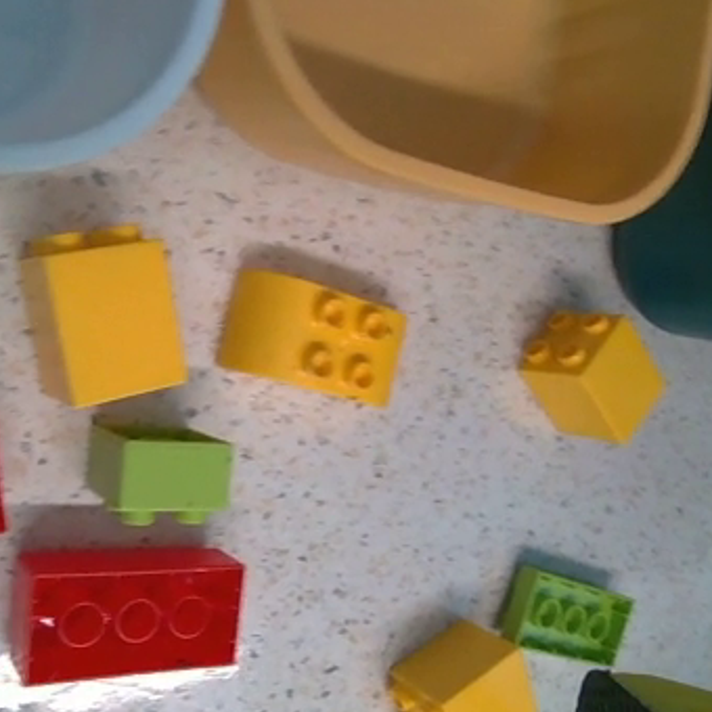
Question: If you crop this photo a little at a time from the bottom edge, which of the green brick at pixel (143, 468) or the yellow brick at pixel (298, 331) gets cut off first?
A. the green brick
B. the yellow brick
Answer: A

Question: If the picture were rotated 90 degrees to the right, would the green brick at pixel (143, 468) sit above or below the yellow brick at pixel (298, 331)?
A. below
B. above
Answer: B

